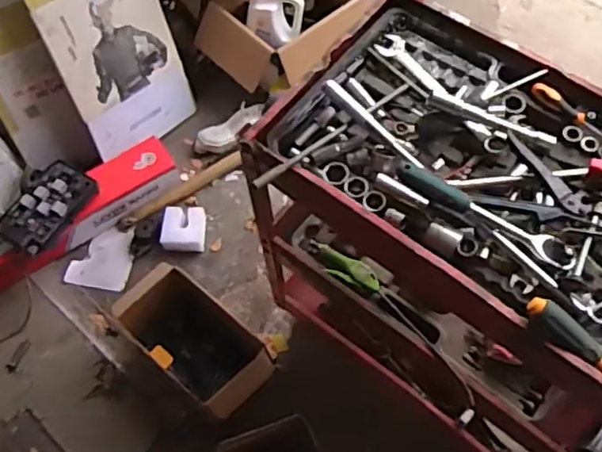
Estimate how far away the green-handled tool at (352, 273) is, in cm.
115.0
